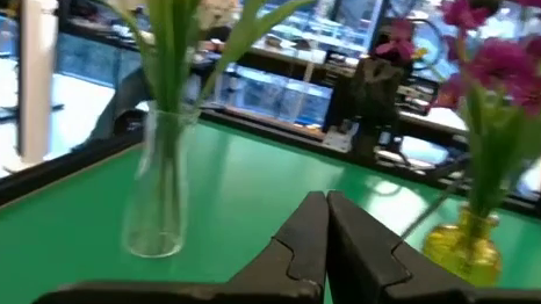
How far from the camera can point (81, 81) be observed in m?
3.745

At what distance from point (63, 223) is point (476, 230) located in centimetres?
38.3

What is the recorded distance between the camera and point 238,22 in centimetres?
29.3

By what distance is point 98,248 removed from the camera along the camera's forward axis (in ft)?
1.185

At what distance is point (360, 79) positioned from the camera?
0.592 metres

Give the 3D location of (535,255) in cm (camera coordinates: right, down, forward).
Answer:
(40.1, 15.7, 55.3)

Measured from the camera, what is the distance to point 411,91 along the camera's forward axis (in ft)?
1.882

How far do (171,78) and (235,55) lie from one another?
0.056 m

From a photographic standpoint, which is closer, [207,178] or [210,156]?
[207,178]

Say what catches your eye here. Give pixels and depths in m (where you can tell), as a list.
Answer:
- yellow vase (466, 251): 0.296 m
- clear glass vase (159, 187)

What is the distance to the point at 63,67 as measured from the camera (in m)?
3.631

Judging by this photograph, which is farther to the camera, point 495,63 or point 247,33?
point 247,33

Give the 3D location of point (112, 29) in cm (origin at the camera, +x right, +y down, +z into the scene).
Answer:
(-91.6, -71.0, 218.0)

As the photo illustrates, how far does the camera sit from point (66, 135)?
264.1cm

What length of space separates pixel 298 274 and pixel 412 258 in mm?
21

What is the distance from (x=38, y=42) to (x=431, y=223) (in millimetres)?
2077

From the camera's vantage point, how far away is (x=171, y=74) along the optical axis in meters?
0.311

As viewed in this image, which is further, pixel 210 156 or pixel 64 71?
pixel 64 71
